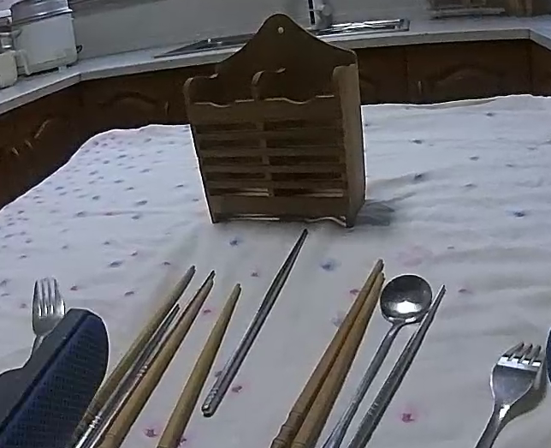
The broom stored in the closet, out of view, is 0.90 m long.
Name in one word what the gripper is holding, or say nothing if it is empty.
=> Nothing
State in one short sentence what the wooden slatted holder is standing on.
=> The wooden slatted holder is standing on a white patterned cloth.
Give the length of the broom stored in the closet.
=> 0.90 m
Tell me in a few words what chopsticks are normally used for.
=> Picking up and eating food
Please report the distance between the lens and the spot at pixel column 311, row 265. A rough figure will do.
=> 42 cm.
